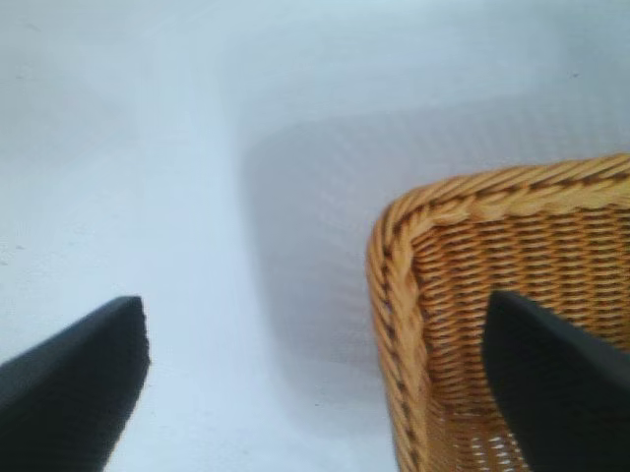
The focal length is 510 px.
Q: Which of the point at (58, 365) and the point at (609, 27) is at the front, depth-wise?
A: The point at (58, 365) is nearer.
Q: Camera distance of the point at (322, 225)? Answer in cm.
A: Roughly 31.2 centimeters from the viewpoint.
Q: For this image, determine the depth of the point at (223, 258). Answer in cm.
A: Around 31.1 centimeters.
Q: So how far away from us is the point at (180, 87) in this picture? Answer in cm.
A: The point at (180, 87) sits about 29.5 centimeters away.
